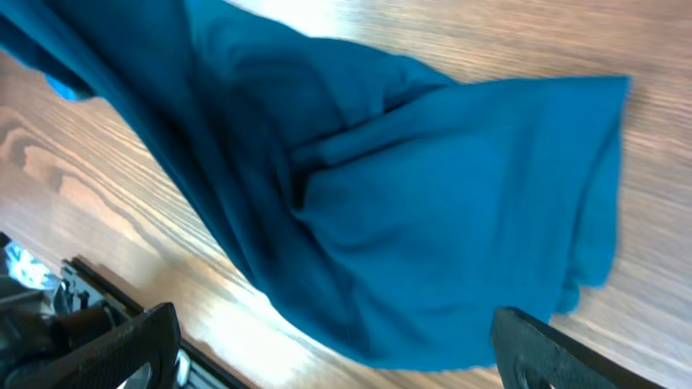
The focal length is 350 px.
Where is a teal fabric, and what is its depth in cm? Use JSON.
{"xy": [400, 190], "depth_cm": 28.1}
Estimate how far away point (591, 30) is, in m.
0.233
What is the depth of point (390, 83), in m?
0.289
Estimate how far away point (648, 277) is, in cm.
22.8
